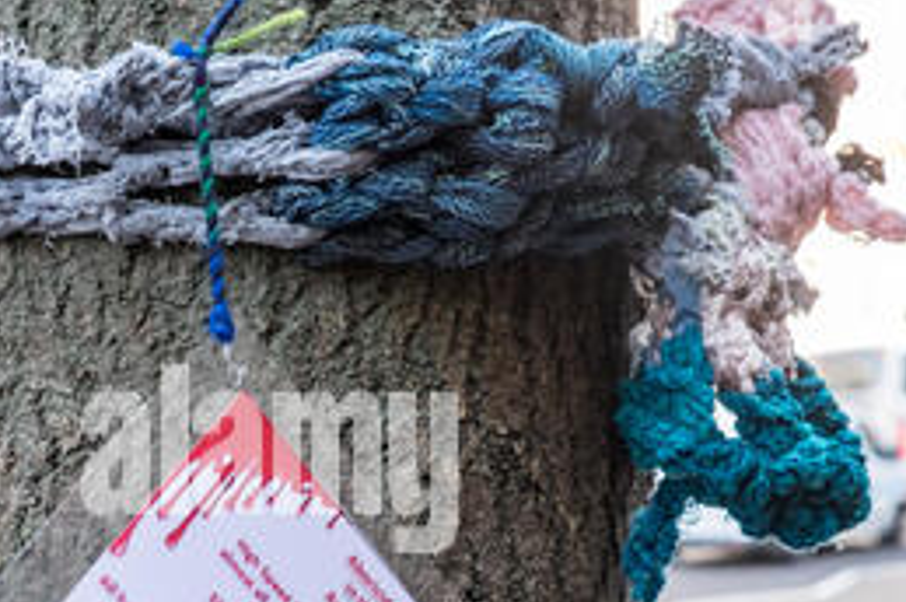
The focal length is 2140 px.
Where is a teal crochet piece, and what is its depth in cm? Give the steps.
Position in the image: (739, 470)
Edge pixels: (627, 442), (869, 477)
Size in the image = √((869 - 627)² + (477 - 442)²) = 245 px
True size ≈ 9.4 cm
Distance from the camera = focal length × true size / size in the image = 2140 × 9.4 / 245 = 82.1 cm
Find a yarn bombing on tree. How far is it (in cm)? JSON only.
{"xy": [442, 201], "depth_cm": 79.7}
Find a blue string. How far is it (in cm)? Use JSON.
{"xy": [208, 162], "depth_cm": 78.8}
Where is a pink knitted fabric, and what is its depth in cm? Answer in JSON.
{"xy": [767, 197], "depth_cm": 87.2}
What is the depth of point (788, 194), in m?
0.88
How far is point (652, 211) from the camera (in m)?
0.84
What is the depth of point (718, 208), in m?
0.84
